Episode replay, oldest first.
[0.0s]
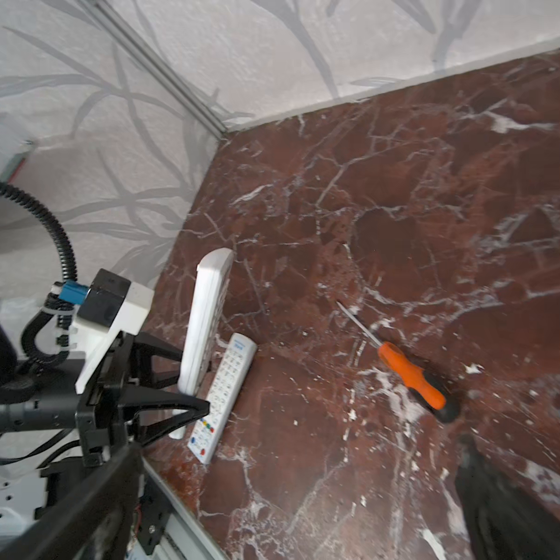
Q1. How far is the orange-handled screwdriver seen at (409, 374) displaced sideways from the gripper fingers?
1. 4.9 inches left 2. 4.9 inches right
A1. 2. 4.9 inches right

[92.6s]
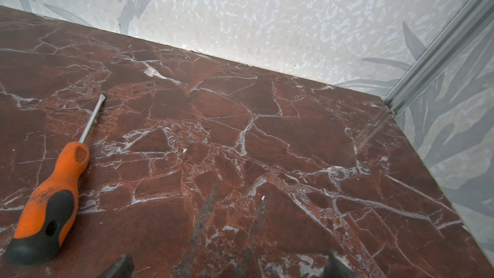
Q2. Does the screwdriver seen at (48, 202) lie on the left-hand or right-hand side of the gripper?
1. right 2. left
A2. 2. left

